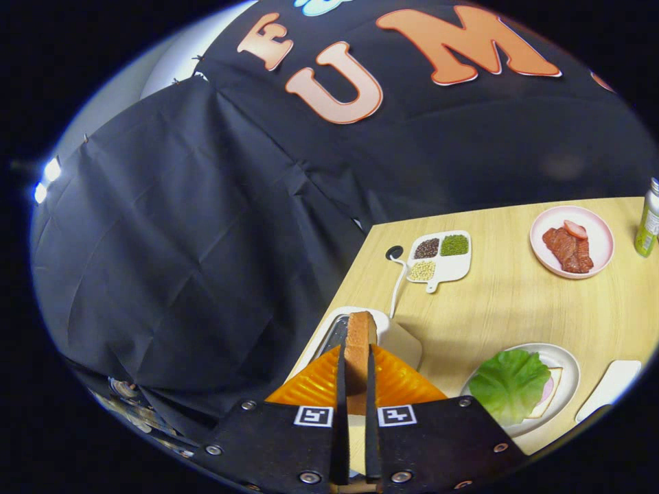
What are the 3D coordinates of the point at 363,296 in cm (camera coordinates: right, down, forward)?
(8.8, 14.8, 57.5)

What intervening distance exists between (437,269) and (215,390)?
1022 mm

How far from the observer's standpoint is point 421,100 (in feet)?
1.408

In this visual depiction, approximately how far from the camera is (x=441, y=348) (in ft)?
1.085

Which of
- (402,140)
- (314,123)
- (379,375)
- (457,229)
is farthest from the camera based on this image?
(314,123)

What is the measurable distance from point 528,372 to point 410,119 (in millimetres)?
705

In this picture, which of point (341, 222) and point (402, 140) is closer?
point (402, 140)

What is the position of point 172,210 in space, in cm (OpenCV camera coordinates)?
(-59.7, -16.0, 68.9)

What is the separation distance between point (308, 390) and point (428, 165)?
72.1 cm

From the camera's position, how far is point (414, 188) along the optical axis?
0.741m

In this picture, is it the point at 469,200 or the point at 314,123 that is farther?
the point at 314,123

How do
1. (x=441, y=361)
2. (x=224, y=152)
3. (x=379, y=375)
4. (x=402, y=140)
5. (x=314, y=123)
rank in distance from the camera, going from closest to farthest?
(x=379, y=375) → (x=441, y=361) → (x=402, y=140) → (x=314, y=123) → (x=224, y=152)

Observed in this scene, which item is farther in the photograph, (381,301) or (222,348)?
(222,348)

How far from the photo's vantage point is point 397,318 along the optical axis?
451mm

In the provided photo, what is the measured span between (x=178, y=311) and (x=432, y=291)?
0.842 meters

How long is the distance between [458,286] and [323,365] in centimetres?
39.2

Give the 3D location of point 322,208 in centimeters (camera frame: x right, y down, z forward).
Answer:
(-3.4, -19.1, 97.3)

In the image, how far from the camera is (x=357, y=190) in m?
0.936

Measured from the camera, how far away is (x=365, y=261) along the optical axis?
0.670 meters

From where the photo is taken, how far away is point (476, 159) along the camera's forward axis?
48.4cm

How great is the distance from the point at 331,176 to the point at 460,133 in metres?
0.575

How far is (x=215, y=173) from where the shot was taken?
0.770 meters

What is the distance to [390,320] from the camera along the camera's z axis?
10.56 inches
